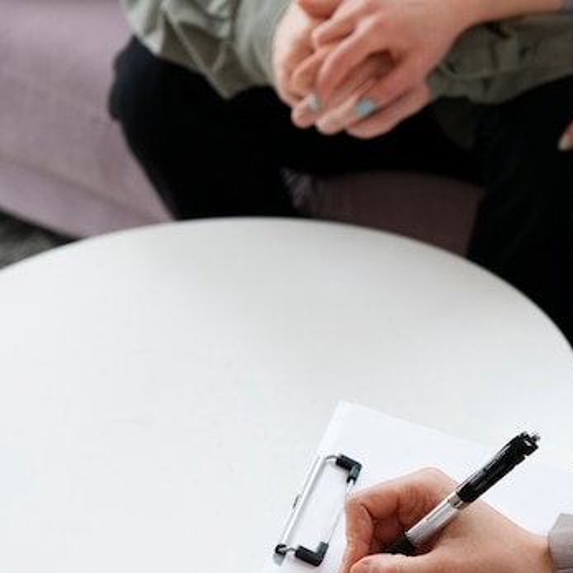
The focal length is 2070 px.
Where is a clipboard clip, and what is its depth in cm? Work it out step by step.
Location: (304, 499)
Edge pixels: (294, 555), (342, 454)
Span in pixels = √((342 − 294)² + (555 − 454)²) = 112 px
True span ≈ 6.6 cm
Distance from the camera = focal length × true span ÷ span in pixels = 2070 × 6.6 ÷ 112 = 122.0 cm
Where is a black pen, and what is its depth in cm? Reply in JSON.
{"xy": [453, 504], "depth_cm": 118.6}
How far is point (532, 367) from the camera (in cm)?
150.6
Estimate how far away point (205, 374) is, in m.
1.490
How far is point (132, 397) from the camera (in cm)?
146.5
